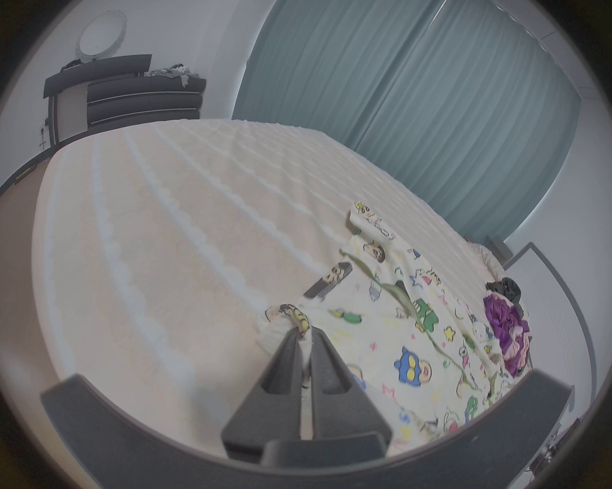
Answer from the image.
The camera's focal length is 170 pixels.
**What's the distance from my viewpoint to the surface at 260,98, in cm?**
139.9 cm.

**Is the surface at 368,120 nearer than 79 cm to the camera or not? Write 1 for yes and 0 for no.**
0

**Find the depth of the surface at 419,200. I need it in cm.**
91.5 cm.

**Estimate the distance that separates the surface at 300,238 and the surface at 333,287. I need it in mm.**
74 mm.

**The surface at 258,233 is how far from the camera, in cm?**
18.4 cm.

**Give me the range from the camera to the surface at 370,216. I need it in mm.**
318 mm.

